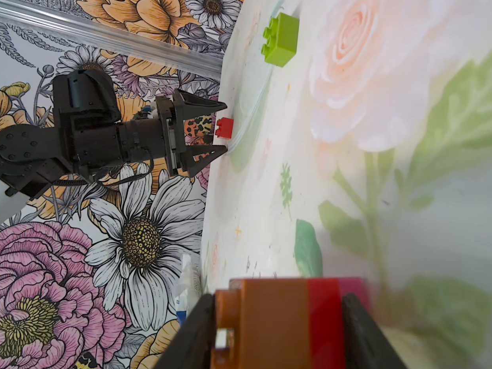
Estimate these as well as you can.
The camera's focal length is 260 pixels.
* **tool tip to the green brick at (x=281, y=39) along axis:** 18.7 cm
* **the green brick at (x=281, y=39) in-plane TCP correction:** right: 0.1 cm, up: 6.6 cm
